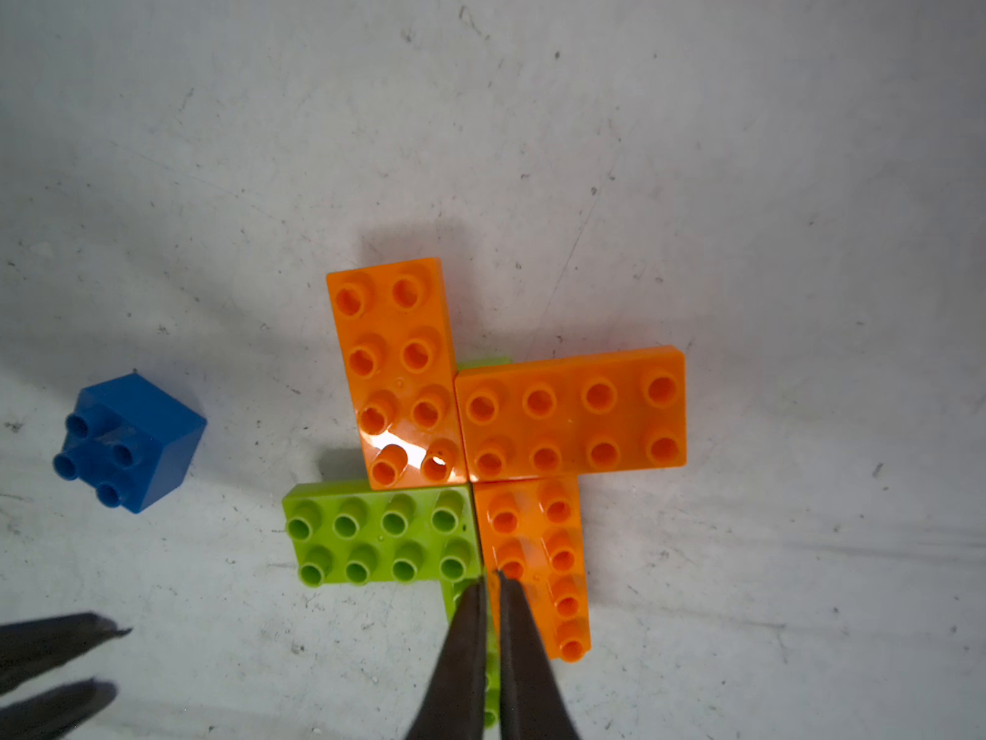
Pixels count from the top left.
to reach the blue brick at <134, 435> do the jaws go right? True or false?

false

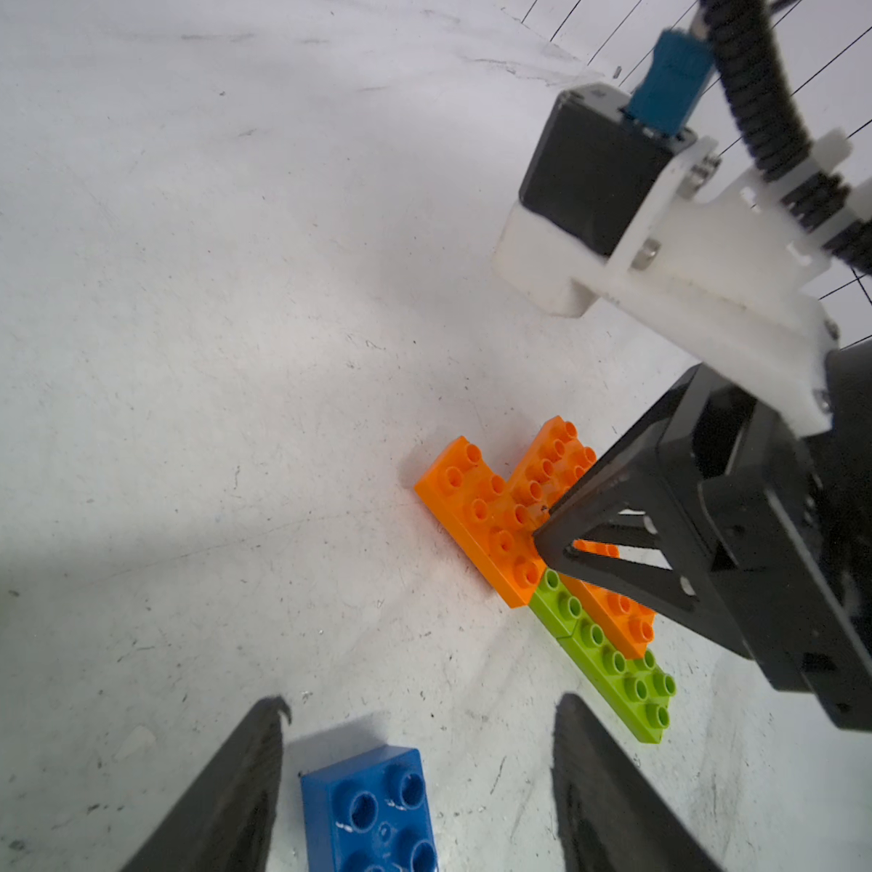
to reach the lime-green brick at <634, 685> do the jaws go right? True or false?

true

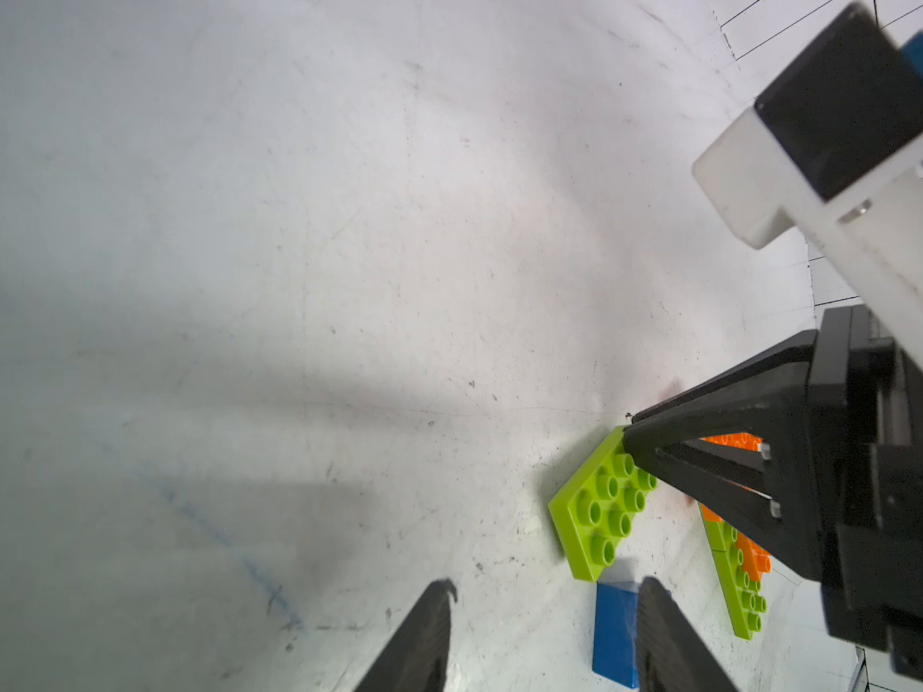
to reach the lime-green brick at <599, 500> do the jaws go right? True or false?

true

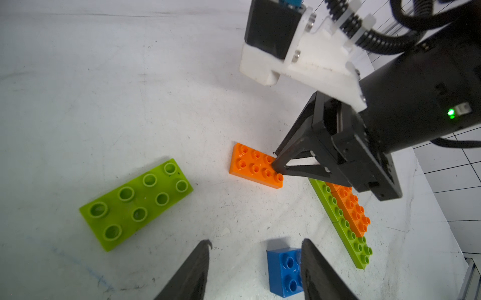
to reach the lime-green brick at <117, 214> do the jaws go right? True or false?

false

